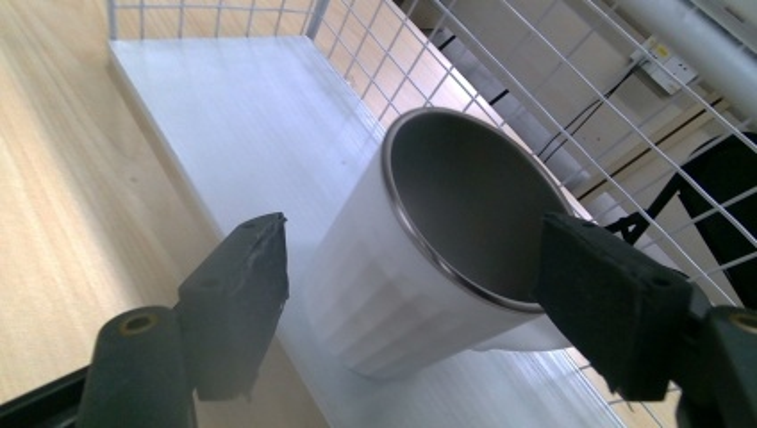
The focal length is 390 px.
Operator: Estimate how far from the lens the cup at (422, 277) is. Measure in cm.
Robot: 11.5cm
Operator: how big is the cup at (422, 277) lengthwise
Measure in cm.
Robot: 11.9cm
